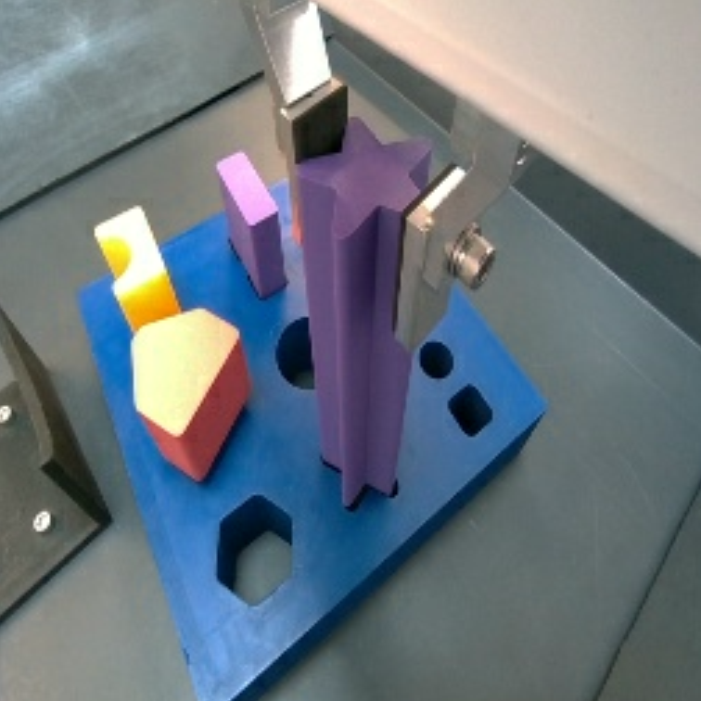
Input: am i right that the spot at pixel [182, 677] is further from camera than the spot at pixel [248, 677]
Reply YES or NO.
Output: YES
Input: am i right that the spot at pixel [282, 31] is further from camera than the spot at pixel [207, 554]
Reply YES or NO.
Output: NO
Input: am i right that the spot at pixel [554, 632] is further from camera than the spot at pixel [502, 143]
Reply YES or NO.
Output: YES
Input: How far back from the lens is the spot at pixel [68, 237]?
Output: 38.6 centimeters
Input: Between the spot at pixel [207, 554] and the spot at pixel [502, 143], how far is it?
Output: 20.4 centimeters
